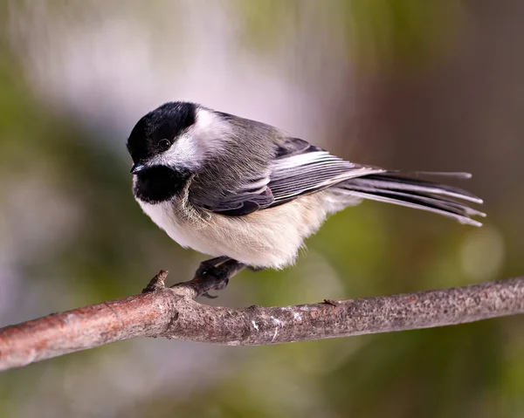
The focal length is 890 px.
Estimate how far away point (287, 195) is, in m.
0.307
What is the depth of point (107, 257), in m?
0.306
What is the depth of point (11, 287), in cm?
32.5
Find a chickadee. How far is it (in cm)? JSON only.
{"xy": [258, 186], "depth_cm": 30.3}
